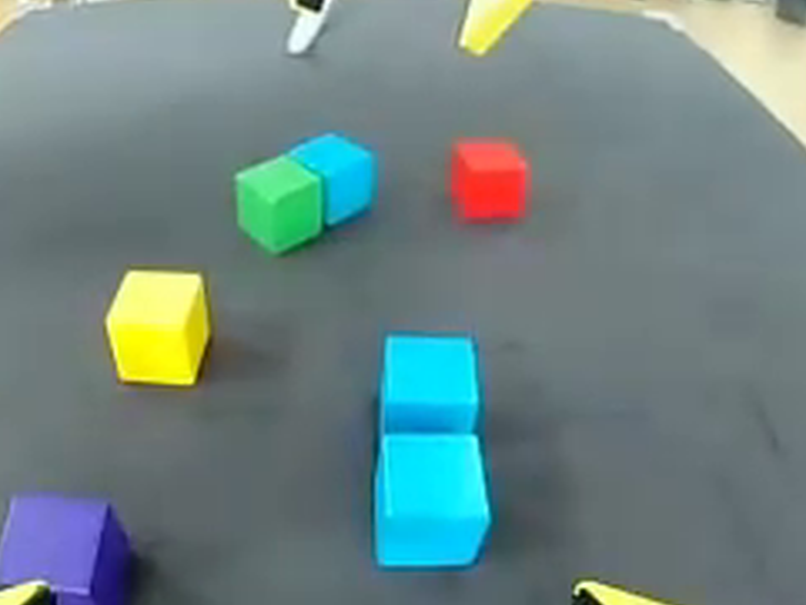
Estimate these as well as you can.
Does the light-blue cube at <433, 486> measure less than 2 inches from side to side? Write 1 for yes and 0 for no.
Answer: 1
